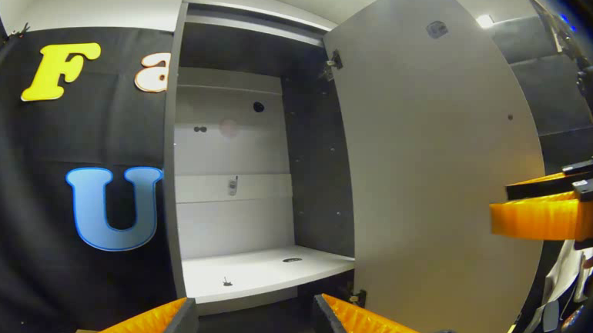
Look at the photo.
What is the true 3D distance from the spot at pixel x=195, y=168 to the spot at pixel x=319, y=303, in millimeters? Roughly is fine. Answer in JSON.

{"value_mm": 562}

So which is further, the spot at pixel x=368, y=267 or the spot at pixel x=318, y=234? Answer in JSON.

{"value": "spot at pixel x=318, y=234"}

Can you tell me which is farther away, the spot at pixel x=195, y=168 or the spot at pixel x=319, y=303? Answer in JSON.

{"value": "spot at pixel x=195, y=168"}

How much distance separates the camera from the spot at pixel x=90, y=265, in millimeters? Roughly is fine. Answer in JSON.

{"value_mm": 497}

Depth estimate for the spot at pixel x=202, y=332, please. Give it in millimeters. Roughly is fine. Answer in JSON.

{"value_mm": 446}

